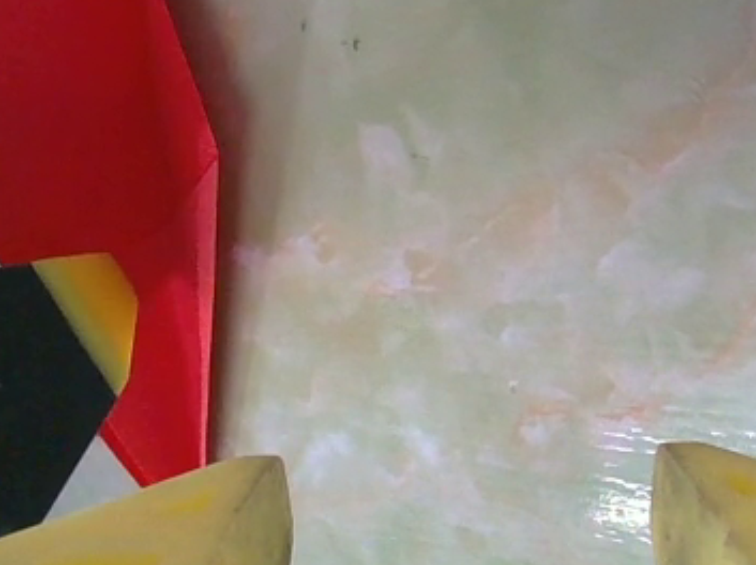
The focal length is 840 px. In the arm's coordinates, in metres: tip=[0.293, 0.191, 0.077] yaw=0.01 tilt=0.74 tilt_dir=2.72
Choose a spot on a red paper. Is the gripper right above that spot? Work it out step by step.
Red paper: at (3, 9)
Going straight down, the gripper lands at: (708, 326)
Gap right in the image ~ -0.170 m
Gap up in the image ~ 0.061 m
Image right, in the arm's axes = (cos(yaw), sin(yaw)) = (cos(0.01), sin(0.01)) = (1.000, 0.010)
Image up, in the arm's axes = (-sin(yaw), cos(yaw)) = (-0.010, 1.000)
Move = gap right * image right + gap up * image up = -0.170 * (1.000, 0.010) + 0.061 * (-0.010, 1.000) = (-0.171, 0.059) m
New position = tip + move = (0.293, 0.191) + (-0.171, 0.059) = (0.122, 0.250) m
Distance to move = sqrt((-0.171)**2 + 0.059**2) = 0.181 m
Lined up (within 0.02 m)? 0.181 >= 0.02, so no
